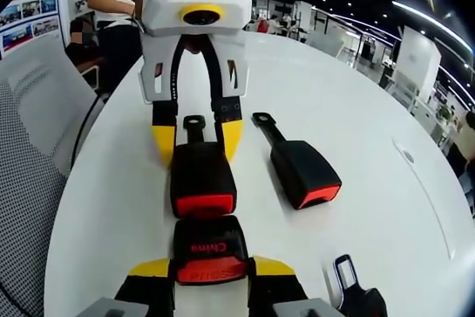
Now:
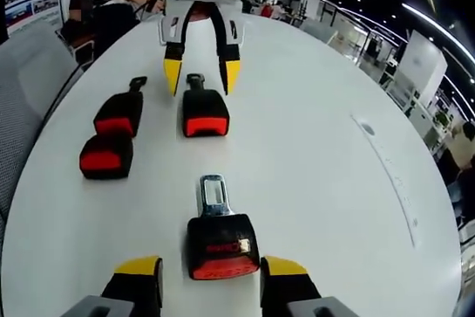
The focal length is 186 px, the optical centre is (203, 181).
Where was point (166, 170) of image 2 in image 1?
[288, 257]
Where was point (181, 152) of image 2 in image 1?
[296, 228]
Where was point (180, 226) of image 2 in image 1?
hidden
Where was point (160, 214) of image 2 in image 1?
hidden
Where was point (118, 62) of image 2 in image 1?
hidden
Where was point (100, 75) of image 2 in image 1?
[130, 106]
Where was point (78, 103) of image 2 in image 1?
[112, 147]
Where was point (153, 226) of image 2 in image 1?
out of view
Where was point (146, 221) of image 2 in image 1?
out of view
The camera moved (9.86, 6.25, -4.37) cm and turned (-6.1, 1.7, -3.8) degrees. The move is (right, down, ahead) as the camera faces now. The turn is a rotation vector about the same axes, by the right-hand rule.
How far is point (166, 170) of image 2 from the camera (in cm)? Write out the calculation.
Match in image 1: (288, 257)
Lens distortion: too large to triangulate
Depth by eye ≈ 18.3 cm
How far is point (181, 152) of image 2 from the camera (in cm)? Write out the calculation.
Match in image 1: (296, 228)
Lens distortion: too large to triangulate
Depth by eye ≈ 19.6 cm
